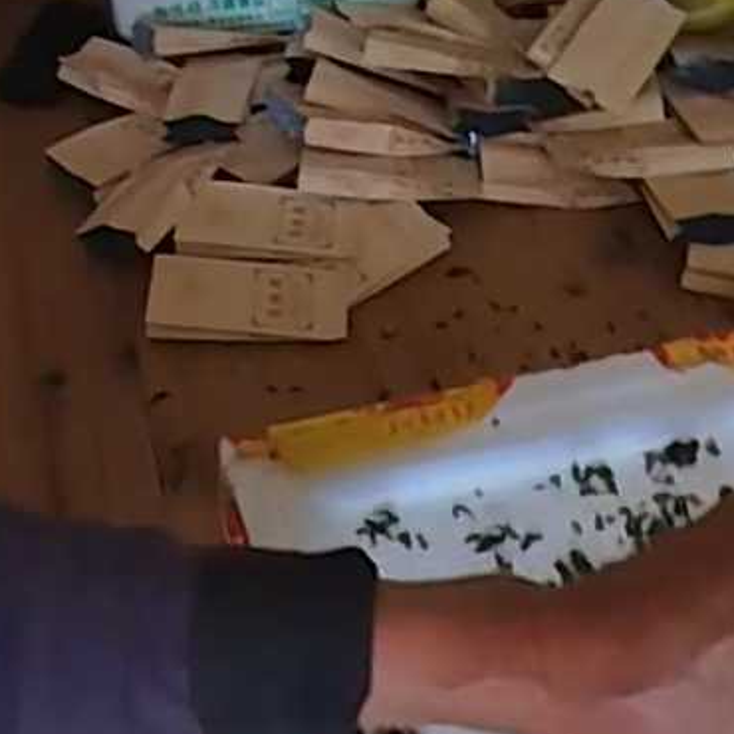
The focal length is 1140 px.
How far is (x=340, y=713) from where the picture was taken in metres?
0.37

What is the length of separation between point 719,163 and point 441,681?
0.43 meters

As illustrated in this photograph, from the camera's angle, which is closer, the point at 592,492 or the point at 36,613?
the point at 36,613

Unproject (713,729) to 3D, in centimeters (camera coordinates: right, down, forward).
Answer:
(9.5, 10.0, 33.7)

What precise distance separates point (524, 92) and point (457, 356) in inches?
7.33

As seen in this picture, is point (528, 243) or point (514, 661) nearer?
point (514, 661)

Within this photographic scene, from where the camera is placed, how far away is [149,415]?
1.927ft

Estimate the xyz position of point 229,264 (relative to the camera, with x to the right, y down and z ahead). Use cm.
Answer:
(-7.7, -5.7, 63.1)

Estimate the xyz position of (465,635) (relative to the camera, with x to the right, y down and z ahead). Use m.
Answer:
(0.029, 0.080, 0.353)

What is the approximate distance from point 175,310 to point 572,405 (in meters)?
0.21

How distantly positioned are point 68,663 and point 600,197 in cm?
44.9

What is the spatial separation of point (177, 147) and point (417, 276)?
0.17m

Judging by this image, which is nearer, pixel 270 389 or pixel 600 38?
pixel 270 389

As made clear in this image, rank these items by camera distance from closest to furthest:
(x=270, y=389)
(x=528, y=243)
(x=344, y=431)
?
(x=344, y=431)
(x=270, y=389)
(x=528, y=243)

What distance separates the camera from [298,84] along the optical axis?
72.5cm

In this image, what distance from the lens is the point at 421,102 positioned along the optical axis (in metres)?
0.72

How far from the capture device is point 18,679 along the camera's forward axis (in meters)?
0.36

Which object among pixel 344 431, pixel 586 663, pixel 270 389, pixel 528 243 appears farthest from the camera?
pixel 528 243

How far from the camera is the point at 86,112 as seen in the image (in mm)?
743

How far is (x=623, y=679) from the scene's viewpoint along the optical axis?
13.36 inches

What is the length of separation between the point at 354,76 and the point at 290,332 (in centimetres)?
19.8

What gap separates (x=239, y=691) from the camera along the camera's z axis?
0.36 metres

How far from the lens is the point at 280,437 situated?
0.50 m
